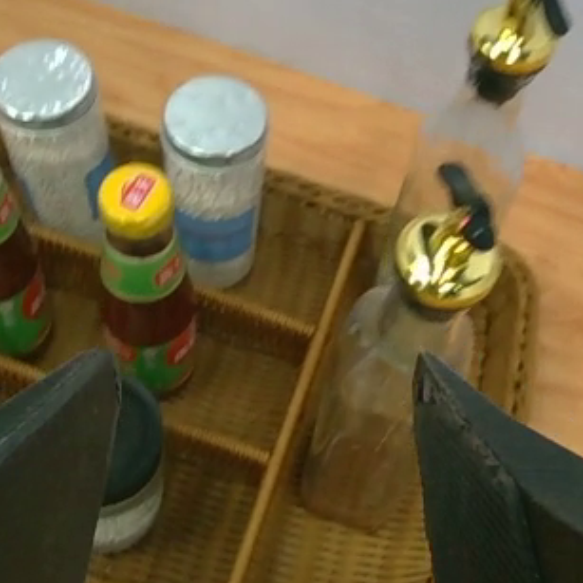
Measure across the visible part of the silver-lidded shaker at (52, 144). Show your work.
Real size ≈ 12.5 cm
Opposite edges: (31, 40), (72, 234)
Apparent size = sqrt((72 - 31)^2 + (234 - 40)^2) = 198 px
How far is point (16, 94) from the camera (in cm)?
43.7
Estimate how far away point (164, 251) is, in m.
0.384
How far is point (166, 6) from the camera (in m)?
0.684
